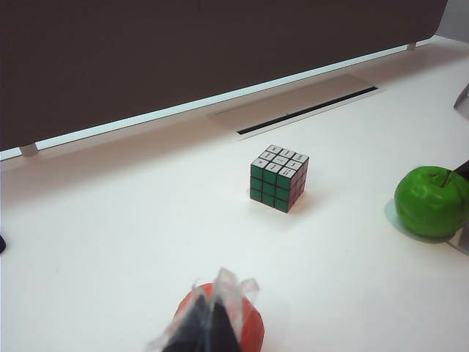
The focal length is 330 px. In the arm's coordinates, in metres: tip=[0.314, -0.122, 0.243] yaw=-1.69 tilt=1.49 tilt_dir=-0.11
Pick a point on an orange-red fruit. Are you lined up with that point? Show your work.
Orange-red fruit: at (253, 332)
Spot straight below the gripper: below the image
Offset right in the image ≈ 0.008 m
Offset up in the image ≈ 0.086 m
Image right, in the arm's axes = (cos(yaw), sin(yaw)) = (cos(-1.69), sin(-1.69)) = (-0.119, -0.993)
Image up, in the arm's axes = (-sin(yaw), cos(yaw)) = (0.993, -0.119)
Move = offset right × image right + offset up × image up = 0.008 × (-0.119, -0.993) + 0.086 × (0.993, -0.119) = (0.084, -0.018) m
New position = tip + move = (0.314, -0.122) + (0.084, -0.018) = (0.398, -0.140) m
Distance to move = √(0.084² + (-0.018)²) = 0.086 m
Lined up (within 0.02 m)? 0.086 ≥ 0.02, so no
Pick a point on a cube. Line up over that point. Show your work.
Cube: at (278, 178)
Spot straight below the gripper: below the image
Offset right in the image ≈ 0.043 m
Offset up in the image ≈ 0.280 m
Image right, in the arm's axes = (cos(yaw), sin(yaw)) = (cos(-1.69), sin(-1.69)) = (-0.119, -0.993)
Image up, in the arm's axes = (-sin(yaw), cos(yaw)) = (0.993, -0.119)
Move = offset right × image right + offset up × image up = 0.043 × (-0.119, -0.993) + 0.280 × (0.993, -0.119) = (0.273, -0.076) m
New position = tip + move = (0.314, -0.122) + (0.273, -0.076) = (0.587, -0.198) m
Distance to move = √(0.273² + (-0.076)²) = 0.283 m
Lined up already (within 0.02 m)? 0.283 ≥ 0.02, so no
